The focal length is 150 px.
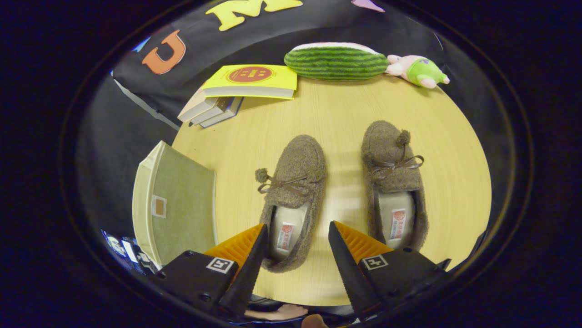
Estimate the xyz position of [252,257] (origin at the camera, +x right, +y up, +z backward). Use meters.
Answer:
(-0.031, -0.075, -0.082)

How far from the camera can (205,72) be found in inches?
17.71

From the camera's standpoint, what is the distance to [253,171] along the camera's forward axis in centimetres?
29.9

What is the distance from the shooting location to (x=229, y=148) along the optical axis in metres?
0.36

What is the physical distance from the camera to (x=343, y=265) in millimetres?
76

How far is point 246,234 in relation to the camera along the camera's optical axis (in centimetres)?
11.7

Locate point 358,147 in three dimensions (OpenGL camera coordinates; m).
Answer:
(0.114, 0.037, -0.245)

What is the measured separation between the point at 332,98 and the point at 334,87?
67 millimetres

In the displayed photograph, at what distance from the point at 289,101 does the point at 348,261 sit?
1.369 feet

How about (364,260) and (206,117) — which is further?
(206,117)

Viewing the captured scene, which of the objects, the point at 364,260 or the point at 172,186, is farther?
the point at 172,186

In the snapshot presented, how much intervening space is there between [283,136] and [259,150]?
6.4 centimetres

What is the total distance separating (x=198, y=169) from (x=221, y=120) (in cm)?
25.7

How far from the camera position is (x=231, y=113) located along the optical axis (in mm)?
421

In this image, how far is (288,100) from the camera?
15.06 inches

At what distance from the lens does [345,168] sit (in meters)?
0.24

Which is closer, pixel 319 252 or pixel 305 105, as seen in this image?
pixel 319 252
